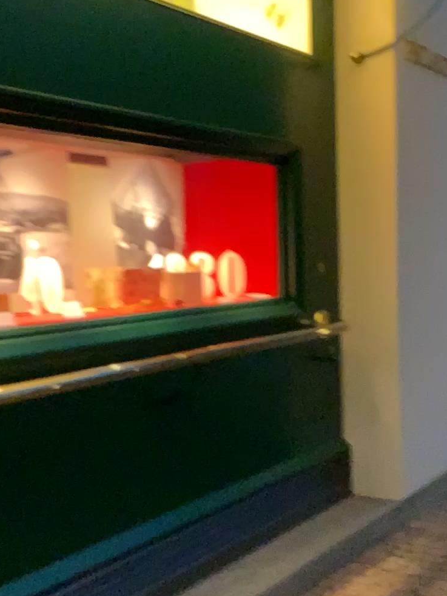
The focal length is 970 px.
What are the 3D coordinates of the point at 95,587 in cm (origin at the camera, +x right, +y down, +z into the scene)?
(-43, 96, 317)

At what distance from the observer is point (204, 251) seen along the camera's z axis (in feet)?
15.3

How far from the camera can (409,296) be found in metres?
4.93

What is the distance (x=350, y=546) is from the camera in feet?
14.3

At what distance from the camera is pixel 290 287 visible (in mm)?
4563

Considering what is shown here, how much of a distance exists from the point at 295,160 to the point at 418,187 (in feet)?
2.59

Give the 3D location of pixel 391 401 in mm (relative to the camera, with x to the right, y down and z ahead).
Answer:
(848, 520, 4849)

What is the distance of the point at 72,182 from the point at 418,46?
1.98m

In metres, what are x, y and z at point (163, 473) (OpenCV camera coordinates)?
(-0.22, 0.66, 3.58)

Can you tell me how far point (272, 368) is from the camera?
429cm

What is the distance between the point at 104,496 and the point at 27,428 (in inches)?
18.2

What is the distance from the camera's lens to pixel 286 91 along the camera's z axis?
15.0 ft

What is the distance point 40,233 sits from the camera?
3825 mm

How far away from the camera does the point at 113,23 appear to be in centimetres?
336

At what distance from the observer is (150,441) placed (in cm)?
351
